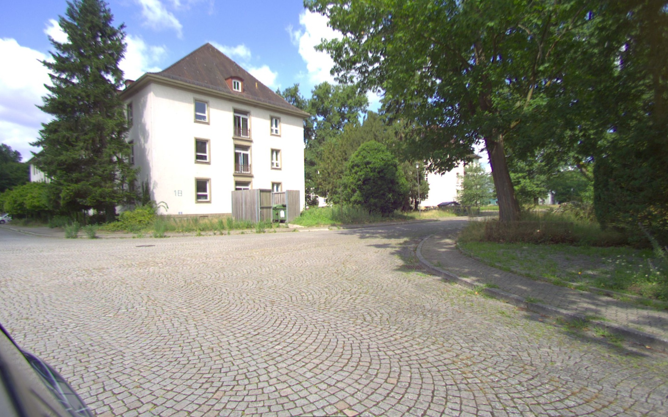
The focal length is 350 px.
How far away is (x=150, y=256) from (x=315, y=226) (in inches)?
562

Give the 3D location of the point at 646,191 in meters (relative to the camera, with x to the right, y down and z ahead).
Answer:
(8.32, -0.41, 9.07)

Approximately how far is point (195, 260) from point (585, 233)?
13494mm

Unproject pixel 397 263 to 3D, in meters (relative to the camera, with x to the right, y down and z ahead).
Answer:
(1.88, 1.51, 9.59)

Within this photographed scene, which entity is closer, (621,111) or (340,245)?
(621,111)

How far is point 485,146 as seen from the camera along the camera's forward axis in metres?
14.3

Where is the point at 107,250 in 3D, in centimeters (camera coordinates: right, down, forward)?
(-862, 161, 1352)

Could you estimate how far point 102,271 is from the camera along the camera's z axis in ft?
28.0

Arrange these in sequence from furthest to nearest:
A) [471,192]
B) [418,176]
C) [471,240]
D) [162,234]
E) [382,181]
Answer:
1. [471,192]
2. [418,176]
3. [382,181]
4. [162,234]
5. [471,240]

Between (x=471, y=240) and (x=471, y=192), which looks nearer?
(x=471, y=240)

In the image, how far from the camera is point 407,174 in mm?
38066

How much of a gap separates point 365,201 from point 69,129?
23139 mm

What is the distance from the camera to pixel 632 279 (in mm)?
5560

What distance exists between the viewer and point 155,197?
93.1 feet

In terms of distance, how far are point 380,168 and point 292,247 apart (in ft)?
57.6

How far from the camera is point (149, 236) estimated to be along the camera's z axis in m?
21.1

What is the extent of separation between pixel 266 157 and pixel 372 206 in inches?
524

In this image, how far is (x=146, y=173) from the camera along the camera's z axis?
29449 mm

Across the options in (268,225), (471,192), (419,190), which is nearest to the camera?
(268,225)

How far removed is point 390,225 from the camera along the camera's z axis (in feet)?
88.4

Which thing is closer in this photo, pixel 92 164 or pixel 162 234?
pixel 162 234

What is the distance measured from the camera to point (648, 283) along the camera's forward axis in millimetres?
5424

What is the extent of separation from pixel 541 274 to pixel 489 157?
10712 millimetres
